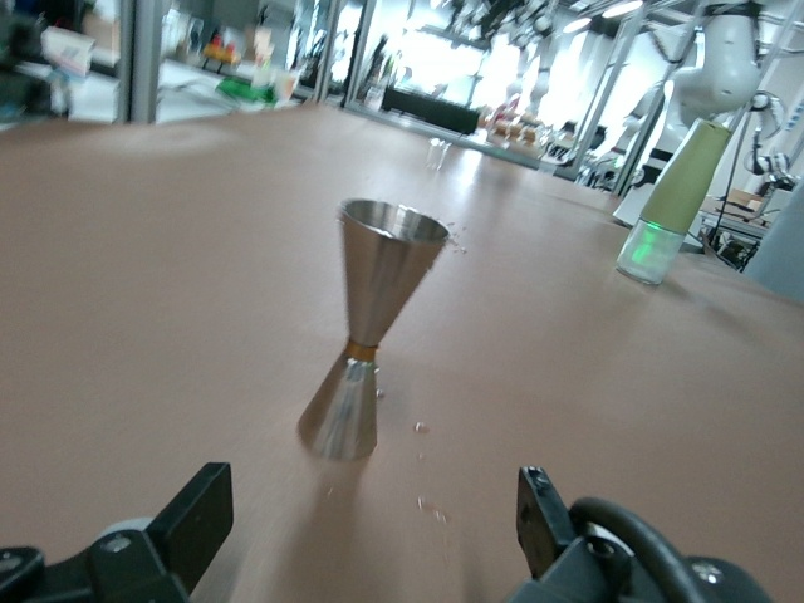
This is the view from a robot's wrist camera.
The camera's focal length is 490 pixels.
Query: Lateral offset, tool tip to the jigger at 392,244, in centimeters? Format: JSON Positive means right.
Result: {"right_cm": 0.5}
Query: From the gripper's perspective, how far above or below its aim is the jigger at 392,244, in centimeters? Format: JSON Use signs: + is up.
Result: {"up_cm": 8.4}
